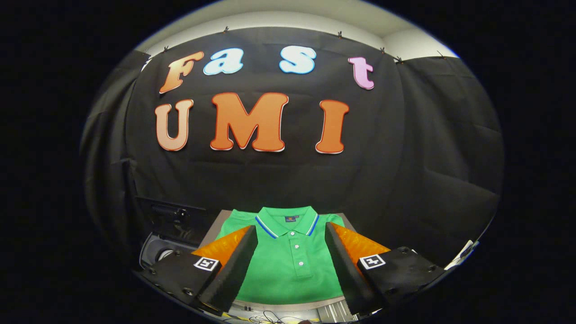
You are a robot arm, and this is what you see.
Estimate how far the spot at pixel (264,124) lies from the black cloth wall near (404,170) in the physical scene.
100.1 centimetres
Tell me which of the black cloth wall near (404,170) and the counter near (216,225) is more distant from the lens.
the black cloth wall
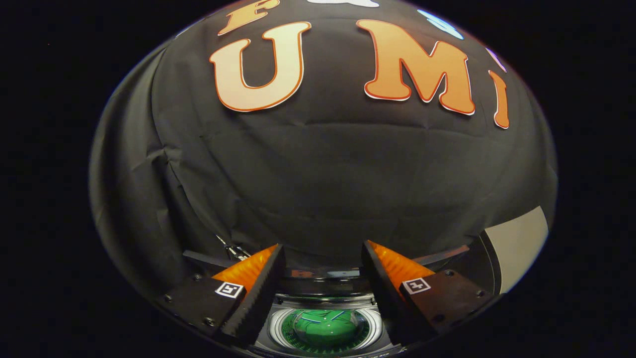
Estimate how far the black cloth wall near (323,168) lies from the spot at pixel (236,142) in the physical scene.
28.5 centimetres
